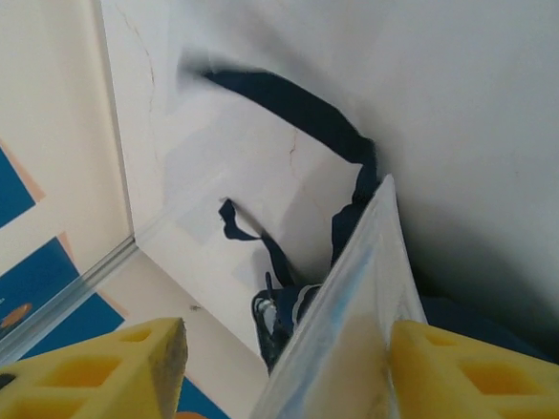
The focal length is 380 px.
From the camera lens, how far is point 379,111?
0.232 m

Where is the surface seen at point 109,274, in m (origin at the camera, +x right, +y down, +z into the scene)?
(-0.408, 0.156, 0.900)

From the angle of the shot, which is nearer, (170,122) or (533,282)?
(533,282)

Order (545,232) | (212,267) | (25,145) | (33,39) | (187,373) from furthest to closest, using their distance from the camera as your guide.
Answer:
(187,373) > (212,267) > (25,145) > (33,39) > (545,232)

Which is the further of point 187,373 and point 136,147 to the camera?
point 187,373

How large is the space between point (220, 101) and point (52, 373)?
0.948 ft

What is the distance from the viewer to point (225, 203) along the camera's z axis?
0.441 meters

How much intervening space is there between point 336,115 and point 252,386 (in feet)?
2.638

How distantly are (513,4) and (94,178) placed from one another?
0.610 meters

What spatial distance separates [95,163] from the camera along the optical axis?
0.582 m

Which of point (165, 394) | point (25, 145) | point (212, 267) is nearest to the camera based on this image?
point (165, 394)

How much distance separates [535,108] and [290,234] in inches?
10.39

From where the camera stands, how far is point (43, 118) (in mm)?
432

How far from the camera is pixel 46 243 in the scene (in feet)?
2.091

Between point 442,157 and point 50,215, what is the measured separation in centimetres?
58.6

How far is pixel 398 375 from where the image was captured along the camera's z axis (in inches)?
3.52

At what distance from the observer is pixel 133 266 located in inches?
36.76

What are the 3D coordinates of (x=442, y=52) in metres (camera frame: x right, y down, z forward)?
(0.083, -0.080, 0.186)

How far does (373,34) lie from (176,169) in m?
0.331

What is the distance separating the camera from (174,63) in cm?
33.2

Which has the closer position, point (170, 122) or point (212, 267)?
point (170, 122)

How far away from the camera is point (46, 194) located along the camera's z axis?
1.764 ft

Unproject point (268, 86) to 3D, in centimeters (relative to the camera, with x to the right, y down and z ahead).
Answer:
(-0.8, -9.1, 27.5)
